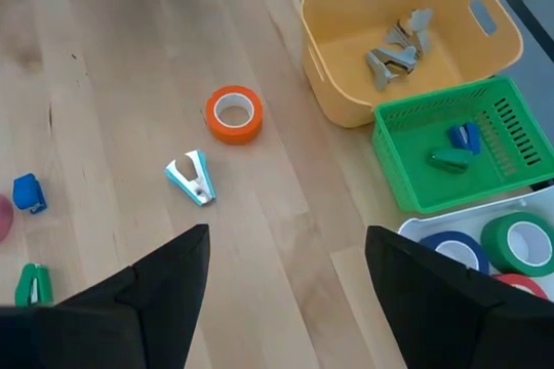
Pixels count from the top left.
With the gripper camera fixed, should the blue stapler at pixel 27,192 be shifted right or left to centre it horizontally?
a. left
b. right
b. right
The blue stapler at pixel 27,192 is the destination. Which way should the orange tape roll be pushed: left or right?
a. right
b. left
b. left
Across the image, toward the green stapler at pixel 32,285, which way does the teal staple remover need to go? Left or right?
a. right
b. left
b. left
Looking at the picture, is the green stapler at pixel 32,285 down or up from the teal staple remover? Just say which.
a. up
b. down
b. down
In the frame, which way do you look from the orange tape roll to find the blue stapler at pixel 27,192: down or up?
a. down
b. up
a. down
